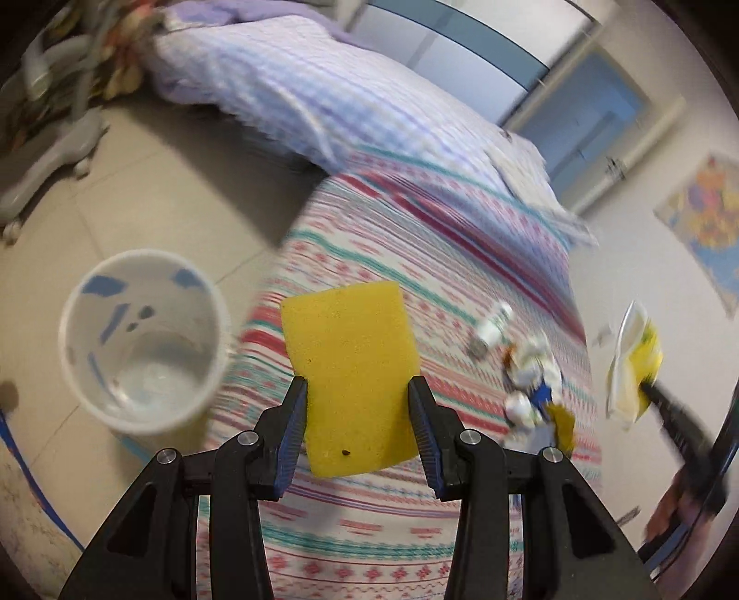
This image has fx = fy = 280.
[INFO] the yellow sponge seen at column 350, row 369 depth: 4.8 inches
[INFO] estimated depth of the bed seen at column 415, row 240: 16.4 inches
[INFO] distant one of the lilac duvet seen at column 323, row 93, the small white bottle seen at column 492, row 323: the lilac duvet
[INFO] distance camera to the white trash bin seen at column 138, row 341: 12.0 inches
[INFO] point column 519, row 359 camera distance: 13.5 inches
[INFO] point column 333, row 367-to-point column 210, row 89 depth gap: 16.2 inches
